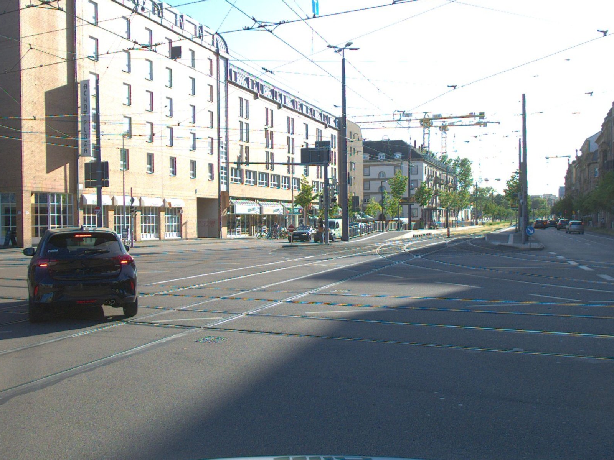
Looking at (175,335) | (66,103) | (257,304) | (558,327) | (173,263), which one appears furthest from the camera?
(66,103)

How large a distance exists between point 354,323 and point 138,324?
3047mm

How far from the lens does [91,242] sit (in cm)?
943

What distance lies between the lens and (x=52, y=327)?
847 centimetres

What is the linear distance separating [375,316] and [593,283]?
23.9 feet

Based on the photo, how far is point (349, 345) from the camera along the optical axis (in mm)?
7201

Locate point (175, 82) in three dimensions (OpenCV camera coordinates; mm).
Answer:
(-13067, -13958, 61132)

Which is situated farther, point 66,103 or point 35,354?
point 66,103

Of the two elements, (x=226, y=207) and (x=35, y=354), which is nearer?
(x=35, y=354)

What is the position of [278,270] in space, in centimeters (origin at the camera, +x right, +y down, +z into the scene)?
(-81, 110, 1782)

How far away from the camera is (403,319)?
30.0 ft

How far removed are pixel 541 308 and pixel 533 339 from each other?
2.87 metres

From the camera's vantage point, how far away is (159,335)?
7.90 metres

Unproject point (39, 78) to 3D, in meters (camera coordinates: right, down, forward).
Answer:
(-19.40, -10.48, 44.32)

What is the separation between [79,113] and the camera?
48072mm

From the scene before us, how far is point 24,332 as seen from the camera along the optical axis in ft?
26.4

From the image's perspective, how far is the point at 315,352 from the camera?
22.7ft

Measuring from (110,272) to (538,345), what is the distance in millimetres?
6097

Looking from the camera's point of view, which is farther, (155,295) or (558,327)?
(155,295)

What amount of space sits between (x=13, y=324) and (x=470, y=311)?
22.7ft

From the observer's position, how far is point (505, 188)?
59.3 metres

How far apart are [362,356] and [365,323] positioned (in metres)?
2.16

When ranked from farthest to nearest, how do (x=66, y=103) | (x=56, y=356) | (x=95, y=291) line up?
1. (x=66, y=103)
2. (x=95, y=291)
3. (x=56, y=356)
